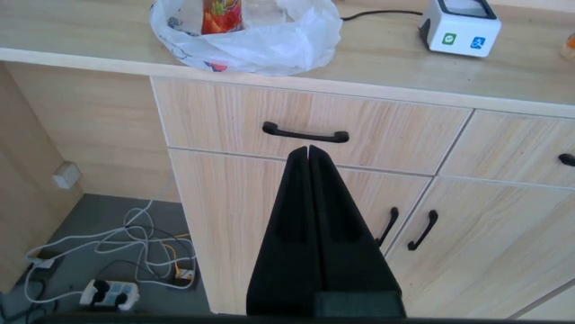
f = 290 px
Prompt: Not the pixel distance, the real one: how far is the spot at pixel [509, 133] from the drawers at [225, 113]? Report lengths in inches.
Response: The distance is about 16.1 inches.

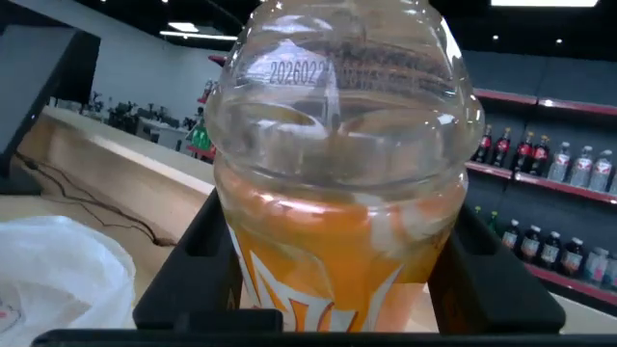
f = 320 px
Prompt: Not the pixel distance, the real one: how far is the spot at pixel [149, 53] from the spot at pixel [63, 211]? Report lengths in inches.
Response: The distance is about 199.1 inches.

